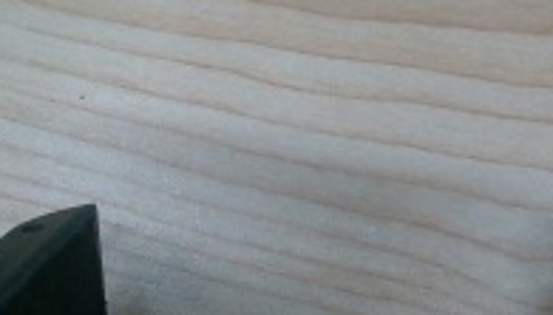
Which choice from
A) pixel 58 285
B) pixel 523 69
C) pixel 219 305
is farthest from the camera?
pixel 523 69

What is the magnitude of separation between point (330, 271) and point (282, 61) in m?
0.048

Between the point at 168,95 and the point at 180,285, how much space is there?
0.135 feet

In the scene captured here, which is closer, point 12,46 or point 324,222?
point 324,222

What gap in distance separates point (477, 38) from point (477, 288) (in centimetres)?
5.7

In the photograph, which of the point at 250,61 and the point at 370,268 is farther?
the point at 250,61

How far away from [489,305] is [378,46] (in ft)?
0.192

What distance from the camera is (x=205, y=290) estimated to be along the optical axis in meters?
0.103

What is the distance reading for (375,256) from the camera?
10.6cm

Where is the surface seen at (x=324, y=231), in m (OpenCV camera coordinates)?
(0.009, 0.013, 0.109)

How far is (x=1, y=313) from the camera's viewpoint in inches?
2.44

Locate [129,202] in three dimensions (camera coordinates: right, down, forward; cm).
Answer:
(-2.7, 0.8, 11.3)

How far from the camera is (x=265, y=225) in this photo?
0.110 metres

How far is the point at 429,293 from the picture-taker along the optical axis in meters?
0.102

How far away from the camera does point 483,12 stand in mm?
136

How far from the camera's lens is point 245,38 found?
13.4 cm

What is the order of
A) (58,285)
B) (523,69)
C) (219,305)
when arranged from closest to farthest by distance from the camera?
(58,285) < (219,305) < (523,69)

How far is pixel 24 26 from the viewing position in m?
0.137

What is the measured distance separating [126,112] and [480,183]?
0.070 meters

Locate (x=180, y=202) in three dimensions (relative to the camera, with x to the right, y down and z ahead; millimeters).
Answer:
(-18, 8, 113)

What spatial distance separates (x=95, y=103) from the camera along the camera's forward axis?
0.126 metres
